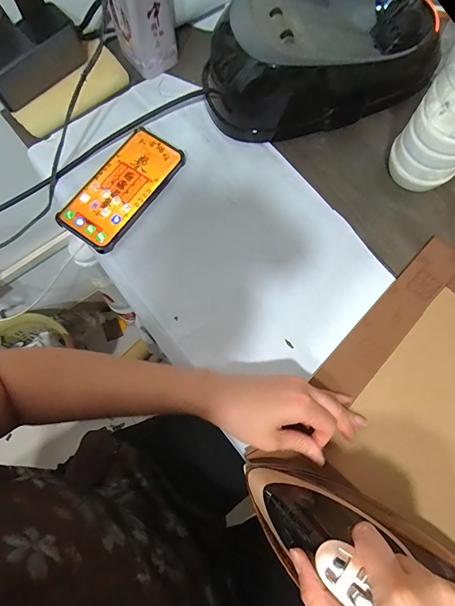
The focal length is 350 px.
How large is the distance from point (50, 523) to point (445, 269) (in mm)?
458

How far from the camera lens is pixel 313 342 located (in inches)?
15.65

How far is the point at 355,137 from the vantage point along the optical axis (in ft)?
1.584

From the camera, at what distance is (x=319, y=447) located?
33.8cm

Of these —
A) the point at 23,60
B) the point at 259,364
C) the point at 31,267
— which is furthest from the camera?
the point at 31,267

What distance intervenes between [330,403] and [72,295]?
871mm

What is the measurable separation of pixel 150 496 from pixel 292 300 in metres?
0.289

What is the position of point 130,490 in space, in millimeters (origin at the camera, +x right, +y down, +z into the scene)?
(-126, 244, 434)

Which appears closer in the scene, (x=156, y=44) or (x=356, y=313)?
(x=356, y=313)

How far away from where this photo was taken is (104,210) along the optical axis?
434mm

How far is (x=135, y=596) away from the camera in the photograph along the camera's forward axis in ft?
0.766

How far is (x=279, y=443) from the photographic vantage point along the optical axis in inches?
12.85

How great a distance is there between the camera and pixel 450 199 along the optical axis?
44.5 centimetres

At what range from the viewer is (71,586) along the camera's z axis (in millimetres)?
204

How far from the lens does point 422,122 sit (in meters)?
0.384

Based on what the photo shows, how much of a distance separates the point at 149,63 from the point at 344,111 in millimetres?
264

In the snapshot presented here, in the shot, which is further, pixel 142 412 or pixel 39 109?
pixel 39 109

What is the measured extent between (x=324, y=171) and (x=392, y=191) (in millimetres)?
89

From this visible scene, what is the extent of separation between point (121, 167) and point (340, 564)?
461 millimetres

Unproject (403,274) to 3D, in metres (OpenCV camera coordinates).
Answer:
(0.204, -0.031, 0.414)

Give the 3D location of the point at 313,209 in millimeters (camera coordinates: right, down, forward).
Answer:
(104, -112, 440)

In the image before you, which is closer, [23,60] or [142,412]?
[142,412]

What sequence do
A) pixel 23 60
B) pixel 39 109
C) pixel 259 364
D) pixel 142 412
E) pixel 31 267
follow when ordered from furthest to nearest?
pixel 31 267, pixel 39 109, pixel 23 60, pixel 259 364, pixel 142 412
